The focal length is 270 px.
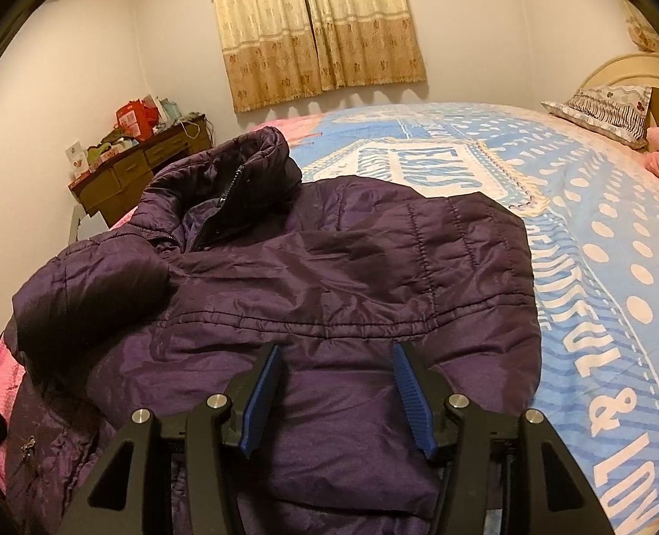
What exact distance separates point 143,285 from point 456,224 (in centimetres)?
18.7

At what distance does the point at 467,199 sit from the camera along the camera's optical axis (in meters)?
0.147

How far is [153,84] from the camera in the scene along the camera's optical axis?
1.579 metres

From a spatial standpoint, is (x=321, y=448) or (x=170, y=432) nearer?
(x=170, y=432)

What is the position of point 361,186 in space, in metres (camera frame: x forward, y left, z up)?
(0.211, -0.026, 0.066)

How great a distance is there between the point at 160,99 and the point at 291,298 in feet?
8.635

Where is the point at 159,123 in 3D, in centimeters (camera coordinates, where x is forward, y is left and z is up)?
(159.7, 136.3, 117.1)

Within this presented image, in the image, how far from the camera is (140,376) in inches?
4.02

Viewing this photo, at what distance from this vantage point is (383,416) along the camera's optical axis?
8.8 cm

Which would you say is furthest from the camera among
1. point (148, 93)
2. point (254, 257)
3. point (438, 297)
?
point (148, 93)

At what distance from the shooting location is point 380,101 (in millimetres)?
1574

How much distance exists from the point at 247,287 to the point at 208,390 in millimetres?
59

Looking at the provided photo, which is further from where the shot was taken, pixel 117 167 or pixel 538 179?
pixel 117 167

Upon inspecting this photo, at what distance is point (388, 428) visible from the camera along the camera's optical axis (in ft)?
0.274

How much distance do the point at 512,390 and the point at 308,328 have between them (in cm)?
9.4

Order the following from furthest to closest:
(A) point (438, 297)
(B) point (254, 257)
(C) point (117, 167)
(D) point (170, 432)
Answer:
(C) point (117, 167) → (B) point (254, 257) → (A) point (438, 297) → (D) point (170, 432)

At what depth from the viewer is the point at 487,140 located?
381mm

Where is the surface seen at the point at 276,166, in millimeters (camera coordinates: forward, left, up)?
(203, 43, 81)

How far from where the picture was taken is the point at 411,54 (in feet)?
4.157

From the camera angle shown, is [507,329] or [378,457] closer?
[378,457]

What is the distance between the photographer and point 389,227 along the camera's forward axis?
15.1 centimetres

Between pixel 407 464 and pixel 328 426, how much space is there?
0.107 feet

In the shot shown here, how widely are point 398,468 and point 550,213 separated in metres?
0.242
